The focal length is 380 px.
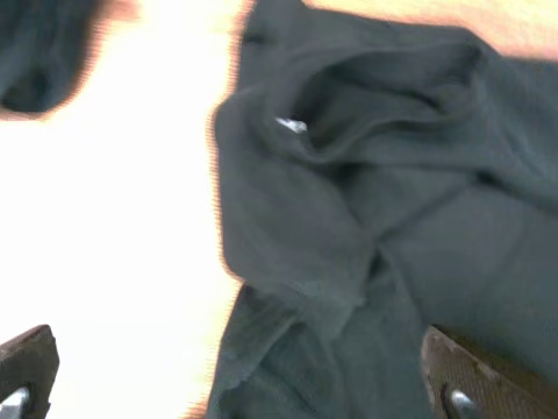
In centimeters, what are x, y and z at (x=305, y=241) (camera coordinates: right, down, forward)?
(1.6, 2.1, 24.9)

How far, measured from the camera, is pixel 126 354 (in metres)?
0.231

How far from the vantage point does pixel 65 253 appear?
0.228 meters

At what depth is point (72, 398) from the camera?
22.5cm

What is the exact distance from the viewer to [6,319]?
221 mm

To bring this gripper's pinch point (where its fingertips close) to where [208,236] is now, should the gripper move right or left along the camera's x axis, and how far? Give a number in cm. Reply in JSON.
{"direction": "left", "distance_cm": 3.6}

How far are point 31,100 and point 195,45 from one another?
108 millimetres

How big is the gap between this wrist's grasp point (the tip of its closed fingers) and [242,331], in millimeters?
155

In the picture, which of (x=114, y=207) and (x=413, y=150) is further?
(x=413, y=150)

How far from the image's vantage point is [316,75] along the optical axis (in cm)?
25.4

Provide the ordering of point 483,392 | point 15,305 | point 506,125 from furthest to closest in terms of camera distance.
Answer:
point 506,125, point 15,305, point 483,392

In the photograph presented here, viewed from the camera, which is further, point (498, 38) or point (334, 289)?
point (498, 38)

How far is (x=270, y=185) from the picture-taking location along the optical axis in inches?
9.74

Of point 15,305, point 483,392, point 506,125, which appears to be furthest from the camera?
point 506,125

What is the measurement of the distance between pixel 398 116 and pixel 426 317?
0.444ft

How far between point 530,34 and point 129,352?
1.143 ft

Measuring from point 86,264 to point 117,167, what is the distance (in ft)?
0.215

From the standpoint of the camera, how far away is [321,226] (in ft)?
0.827

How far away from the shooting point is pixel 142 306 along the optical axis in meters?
0.234

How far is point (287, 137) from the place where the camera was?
24.7cm

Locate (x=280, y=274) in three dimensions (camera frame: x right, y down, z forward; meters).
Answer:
(0.000, 0.041, 0.244)

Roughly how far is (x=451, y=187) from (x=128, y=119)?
22.1cm

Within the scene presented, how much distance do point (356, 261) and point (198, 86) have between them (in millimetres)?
155

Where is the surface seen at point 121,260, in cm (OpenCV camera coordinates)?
(-10.1, 3.2, 23.3)

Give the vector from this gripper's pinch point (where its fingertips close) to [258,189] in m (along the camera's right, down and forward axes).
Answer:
(-0.004, -0.047, 0.152)

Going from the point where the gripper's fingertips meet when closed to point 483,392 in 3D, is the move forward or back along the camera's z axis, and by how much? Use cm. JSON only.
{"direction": "back", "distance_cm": 1.8}

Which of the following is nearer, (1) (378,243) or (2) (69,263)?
(2) (69,263)
